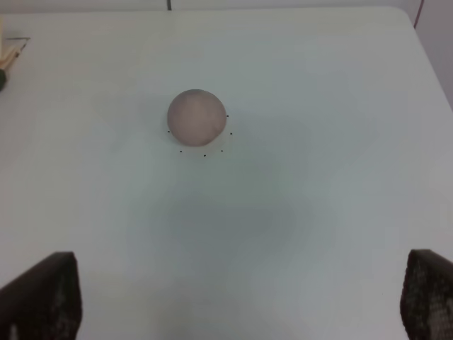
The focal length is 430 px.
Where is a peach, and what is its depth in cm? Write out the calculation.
Position in the image: (197, 117)
Opposite edges: (175, 138), (216, 97)
Size in the image = sqrt((216 - 175)^2 + (138 - 97)^2) = 58 px
Real size ≈ 6.6 cm
Depth = focal length * real size / size in the image = 430 * 6.6 / 58 = 48.9 cm
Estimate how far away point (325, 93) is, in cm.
56.9
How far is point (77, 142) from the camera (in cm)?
50.8
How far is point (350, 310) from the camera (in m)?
0.376
